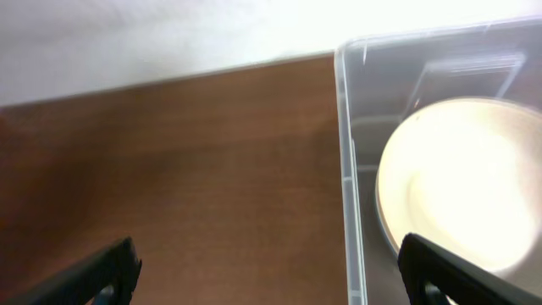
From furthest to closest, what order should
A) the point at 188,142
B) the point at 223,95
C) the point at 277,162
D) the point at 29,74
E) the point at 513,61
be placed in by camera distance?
the point at 29,74 > the point at 223,95 > the point at 188,142 > the point at 277,162 > the point at 513,61

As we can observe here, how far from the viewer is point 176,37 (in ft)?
1.43

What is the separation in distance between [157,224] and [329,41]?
1.247 ft

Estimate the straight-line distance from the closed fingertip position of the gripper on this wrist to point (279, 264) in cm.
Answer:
25.1

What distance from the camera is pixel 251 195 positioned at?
373 mm

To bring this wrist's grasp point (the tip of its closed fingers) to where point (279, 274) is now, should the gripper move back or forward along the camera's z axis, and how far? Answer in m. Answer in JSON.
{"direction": "forward", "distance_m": 0.226}

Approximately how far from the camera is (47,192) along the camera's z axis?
17.81 inches

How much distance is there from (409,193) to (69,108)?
2.019 feet

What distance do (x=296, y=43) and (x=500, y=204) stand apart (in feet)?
1.13

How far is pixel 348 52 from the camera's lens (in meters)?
0.28

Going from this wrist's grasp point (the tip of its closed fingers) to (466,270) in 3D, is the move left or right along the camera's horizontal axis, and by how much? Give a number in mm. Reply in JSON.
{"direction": "right", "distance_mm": 49}

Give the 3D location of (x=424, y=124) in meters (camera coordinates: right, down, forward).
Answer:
(0.161, -0.031, 0.288)

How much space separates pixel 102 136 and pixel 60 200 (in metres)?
0.12

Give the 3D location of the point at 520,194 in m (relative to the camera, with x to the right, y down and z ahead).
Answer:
(0.252, 0.042, 0.276)

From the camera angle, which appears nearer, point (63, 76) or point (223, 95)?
point (223, 95)

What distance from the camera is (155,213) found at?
39.0cm

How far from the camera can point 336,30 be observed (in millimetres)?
423

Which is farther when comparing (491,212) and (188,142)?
(188,142)

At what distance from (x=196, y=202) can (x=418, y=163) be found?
28.7 cm

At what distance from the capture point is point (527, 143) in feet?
0.90

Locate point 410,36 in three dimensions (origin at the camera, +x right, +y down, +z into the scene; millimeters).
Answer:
(134, -113, 265)

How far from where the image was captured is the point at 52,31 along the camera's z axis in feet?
1.39

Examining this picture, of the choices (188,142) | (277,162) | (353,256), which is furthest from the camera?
(188,142)

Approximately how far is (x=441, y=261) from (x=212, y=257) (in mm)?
315

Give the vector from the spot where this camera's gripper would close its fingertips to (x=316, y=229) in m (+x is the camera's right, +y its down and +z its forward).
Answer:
(0.055, 0.059, 0.240)

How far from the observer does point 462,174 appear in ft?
0.97

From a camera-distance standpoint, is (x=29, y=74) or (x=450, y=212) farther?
(x=29, y=74)
